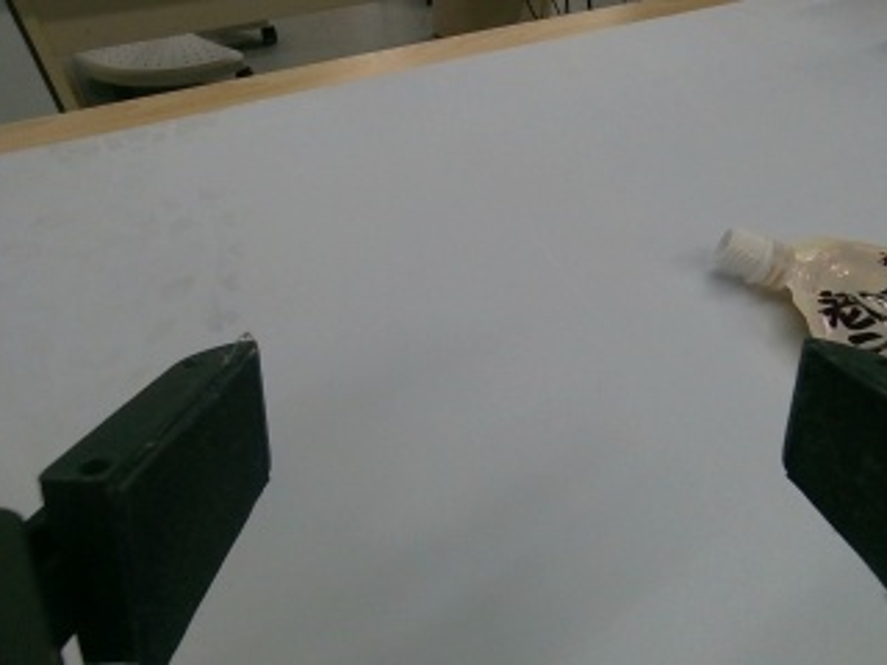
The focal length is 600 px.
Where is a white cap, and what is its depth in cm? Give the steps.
Position in the image: (747, 256)
Endpoints: (717, 246), (775, 265)
Apparent size = √((775 − 717)² + (265 − 246)²) = 61 px
True size ≈ 2.3 cm
Distance from the camera = focal length × true size ÷ apparent size = 600 × 2.3 ÷ 61 = 22.6 cm
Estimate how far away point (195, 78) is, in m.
1.640
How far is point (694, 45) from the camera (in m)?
0.441
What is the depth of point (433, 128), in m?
0.345
